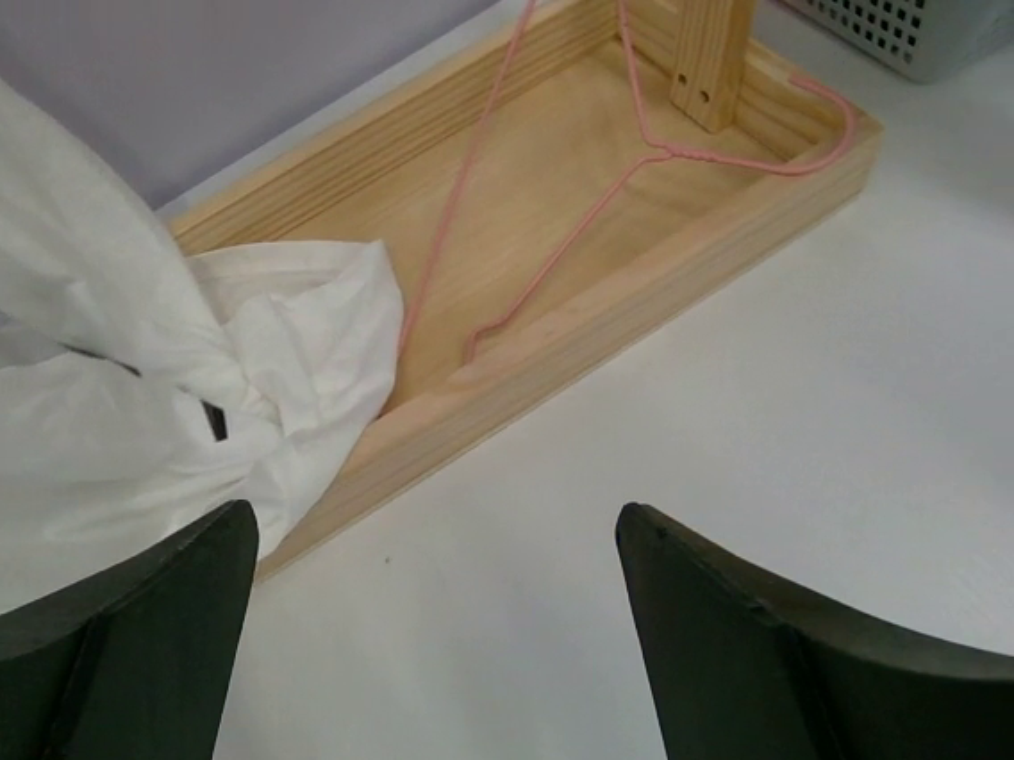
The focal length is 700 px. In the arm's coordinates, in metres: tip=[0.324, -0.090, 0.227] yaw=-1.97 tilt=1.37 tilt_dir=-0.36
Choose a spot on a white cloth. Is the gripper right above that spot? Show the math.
White cloth: at (40, 473)
Spot straight below the gripper: (543, 686)
Gap right in the image ≈ -0.181 m
Gap up in the image ≈ 0.064 m
Image right, in the arm's axes = (cos(yaw), sin(yaw)) = (cos(-1.97), sin(-1.97)) = (-0.389, -0.921)
Image up, in the arm's axes = (-sin(yaw), cos(yaw)) = (0.921, -0.389)
Move = gap right × image right + gap up × image up = -0.181 × (-0.389, -0.921) + 0.064 × (0.921, -0.389) = (0.129, 0.142) m
Target = tip + move = (0.324, -0.090) + (0.129, 0.142) = (0.453, 0.052) m
Length of the move = √(0.129² + 0.142²) = 0.192 m
Lined up (within 0.02 m)? 0.192 ≥ 0.02, so no
